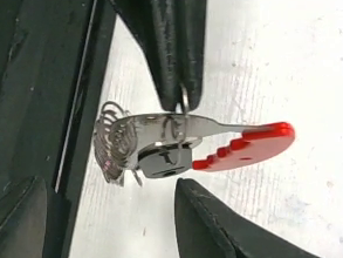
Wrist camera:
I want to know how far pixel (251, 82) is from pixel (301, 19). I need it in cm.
7.2 centimeters

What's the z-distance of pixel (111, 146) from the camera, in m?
0.166 meters

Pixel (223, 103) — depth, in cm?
39.0 centimeters

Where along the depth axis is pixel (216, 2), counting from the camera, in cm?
41.1 centimeters

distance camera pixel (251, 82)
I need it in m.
0.395 meters

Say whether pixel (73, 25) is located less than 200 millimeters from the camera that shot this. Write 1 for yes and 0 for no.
0

